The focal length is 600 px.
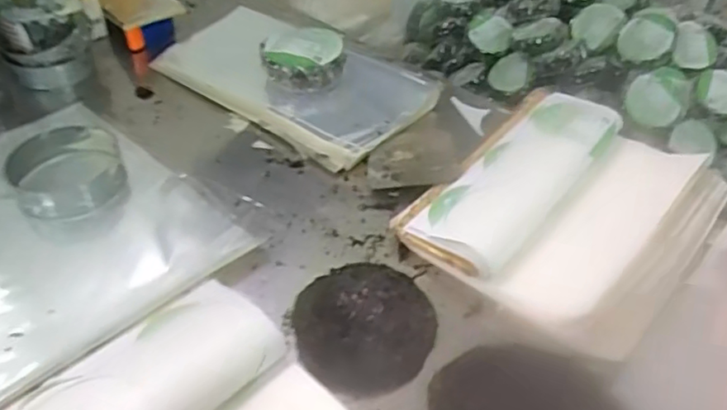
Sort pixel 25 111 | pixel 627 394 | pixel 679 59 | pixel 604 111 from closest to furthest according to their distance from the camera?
1. pixel 627 394
2. pixel 604 111
3. pixel 25 111
4. pixel 679 59

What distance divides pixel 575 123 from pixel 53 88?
1.077 metres

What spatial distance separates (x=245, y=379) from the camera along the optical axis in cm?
74.6

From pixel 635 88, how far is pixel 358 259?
3.703 ft

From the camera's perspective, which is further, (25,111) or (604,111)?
(25,111)

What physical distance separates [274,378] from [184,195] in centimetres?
40.2

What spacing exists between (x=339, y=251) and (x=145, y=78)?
2.340 feet

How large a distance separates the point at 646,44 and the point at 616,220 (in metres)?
1.017

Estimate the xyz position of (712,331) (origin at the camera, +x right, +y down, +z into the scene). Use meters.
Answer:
(0.615, 0.222, 1.064)

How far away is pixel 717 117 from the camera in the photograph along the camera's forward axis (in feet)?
5.347

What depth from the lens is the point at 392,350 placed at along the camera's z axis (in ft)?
2.629

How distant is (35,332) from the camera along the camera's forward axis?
854mm

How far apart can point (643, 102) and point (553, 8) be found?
1.717 feet

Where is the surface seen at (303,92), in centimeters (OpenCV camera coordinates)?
(-11.5, -21.7, 116.4)

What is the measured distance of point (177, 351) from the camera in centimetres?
75.8

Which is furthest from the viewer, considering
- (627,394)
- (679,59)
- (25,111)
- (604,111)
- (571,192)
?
(679,59)

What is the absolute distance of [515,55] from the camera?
1970mm

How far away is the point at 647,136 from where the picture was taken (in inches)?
65.05

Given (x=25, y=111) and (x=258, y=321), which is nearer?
(x=258, y=321)

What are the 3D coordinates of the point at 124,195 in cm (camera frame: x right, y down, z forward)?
(-41.0, -1.6, 103.5)

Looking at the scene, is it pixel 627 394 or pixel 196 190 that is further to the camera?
pixel 196 190

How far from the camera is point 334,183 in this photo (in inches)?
41.65

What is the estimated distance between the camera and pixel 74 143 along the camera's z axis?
1.047 metres
